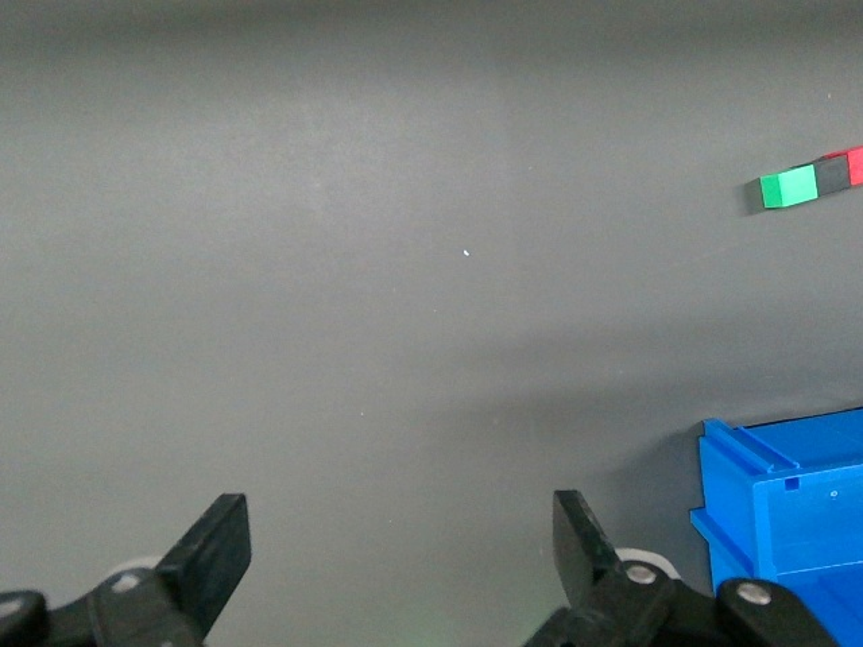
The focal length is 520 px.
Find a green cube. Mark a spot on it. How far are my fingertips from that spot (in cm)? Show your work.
Where the fingertips would meet: at (402, 526), depth ≈ 16.4 cm
Green cube: at (789, 188), depth ≈ 53.6 cm
Forward = object depth - fingertip depth = 53.6 - 16.4 = 37.2 cm
Right of the fingertips ≈ 37.6 cm
Down from the fingertips ≈ -20.9 cm
Straight-line distance = √(forward² + right² + down²) = √(37.2² + 37.6² + (-20.9)²) = 56.9 cm
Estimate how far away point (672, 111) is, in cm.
55.3
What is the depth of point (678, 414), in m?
0.618
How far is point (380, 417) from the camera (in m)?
0.623
